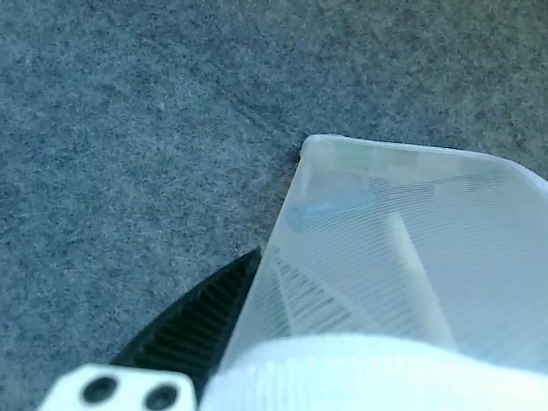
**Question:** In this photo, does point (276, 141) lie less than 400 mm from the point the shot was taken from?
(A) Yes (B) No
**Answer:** A

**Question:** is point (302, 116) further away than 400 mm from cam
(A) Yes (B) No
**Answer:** B

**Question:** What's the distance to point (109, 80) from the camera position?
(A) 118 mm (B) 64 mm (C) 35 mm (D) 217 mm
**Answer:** D

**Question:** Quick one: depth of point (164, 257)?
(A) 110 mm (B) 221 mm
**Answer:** B

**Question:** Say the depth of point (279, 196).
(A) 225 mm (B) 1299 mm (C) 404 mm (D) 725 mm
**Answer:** A

